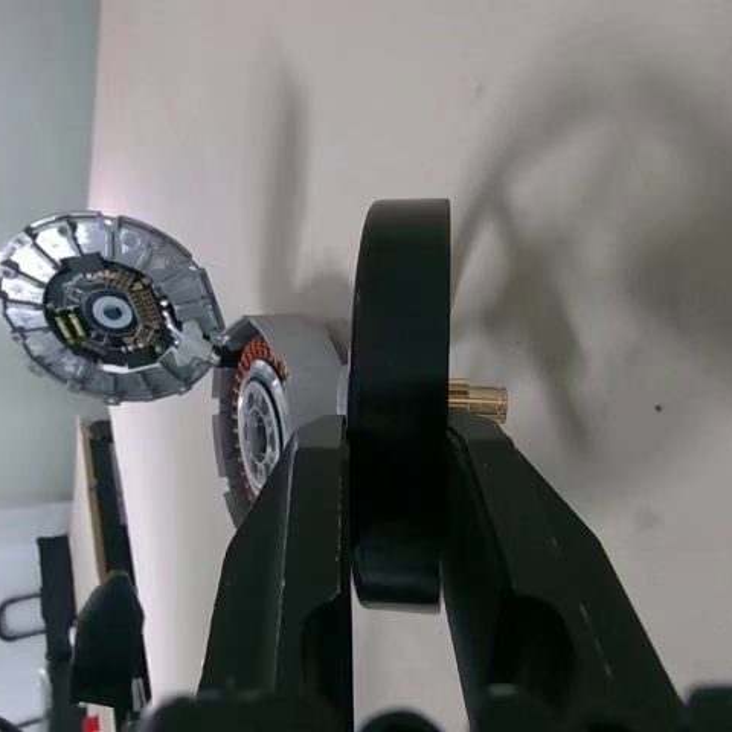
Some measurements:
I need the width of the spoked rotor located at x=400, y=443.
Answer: Approximately 0.5 in.
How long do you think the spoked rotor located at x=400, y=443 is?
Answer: Approximately 2.6 in.
